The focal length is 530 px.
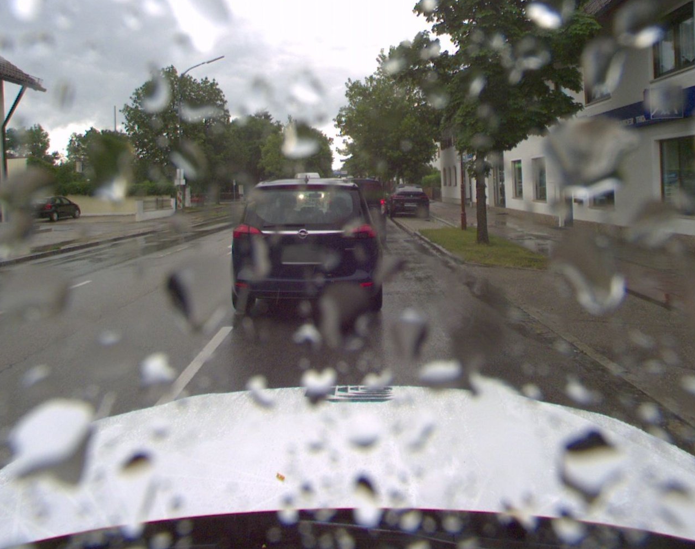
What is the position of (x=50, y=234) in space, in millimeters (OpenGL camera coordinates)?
(-11758, 1599, -21028)

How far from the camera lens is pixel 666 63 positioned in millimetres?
10916

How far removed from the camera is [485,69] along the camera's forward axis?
10.2 meters

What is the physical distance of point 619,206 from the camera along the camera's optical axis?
44.3 ft

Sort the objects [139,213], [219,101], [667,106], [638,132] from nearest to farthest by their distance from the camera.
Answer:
[667,106], [638,132], [139,213], [219,101]

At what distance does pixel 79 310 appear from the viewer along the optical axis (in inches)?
278

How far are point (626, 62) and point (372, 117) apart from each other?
2529cm

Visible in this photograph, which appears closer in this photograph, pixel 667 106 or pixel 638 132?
pixel 667 106

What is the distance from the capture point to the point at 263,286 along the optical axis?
5882 mm

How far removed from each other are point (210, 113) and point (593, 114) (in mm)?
35711

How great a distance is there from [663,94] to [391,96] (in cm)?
2835

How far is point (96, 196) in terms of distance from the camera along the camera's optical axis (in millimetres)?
33603

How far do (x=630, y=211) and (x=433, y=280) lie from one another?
23.2 feet

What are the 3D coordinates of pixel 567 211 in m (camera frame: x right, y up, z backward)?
(7.17, 2.06, -17.38)

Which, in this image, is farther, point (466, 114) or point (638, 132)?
point (638, 132)

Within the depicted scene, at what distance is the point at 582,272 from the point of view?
9.07m

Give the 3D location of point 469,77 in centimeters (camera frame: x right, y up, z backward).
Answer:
(252, 399, -1052)

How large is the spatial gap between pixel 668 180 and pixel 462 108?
190 inches

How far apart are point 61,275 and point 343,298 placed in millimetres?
7054

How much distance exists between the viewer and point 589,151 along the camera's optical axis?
15.0 metres

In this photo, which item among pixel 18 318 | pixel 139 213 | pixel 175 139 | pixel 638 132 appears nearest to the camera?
pixel 18 318

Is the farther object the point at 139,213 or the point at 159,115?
the point at 159,115

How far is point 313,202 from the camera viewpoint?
5848 millimetres
